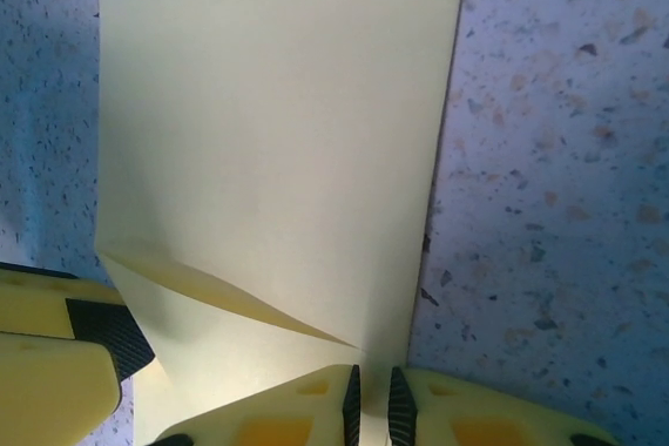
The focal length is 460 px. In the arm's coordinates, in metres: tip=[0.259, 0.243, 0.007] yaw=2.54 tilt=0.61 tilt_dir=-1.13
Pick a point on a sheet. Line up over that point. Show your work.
Sheet: at (277, 130)
Spot straight below the gripper: (381, 386)
Offset right in the picture: about -0.025 m
Offset up in the picture: about 0.052 m
Picture right, in the arm's axes = (cos(yaw), sin(yaw)) = (cos(2.54), sin(2.54)) = (-0.824, 0.566)
Picture up, in the arm's axes = (-sin(yaw), cos(yaw)) = (-0.566, -0.824)
Move = offset right * picture right + offset up * picture up = -0.025 * (-0.824, 0.566) + 0.052 * (-0.566, -0.824) = (-0.009, -0.057) m
Goal = tip + move = (0.259, 0.243) + (-0.009, -0.057) = (0.250, 0.186) m
Length of the move = sqrt((-0.009)^2 + (-0.057)^2) = 0.058 m
Lined up to begin with (within 0.02 m)? 0.058 >= 0.02, so no
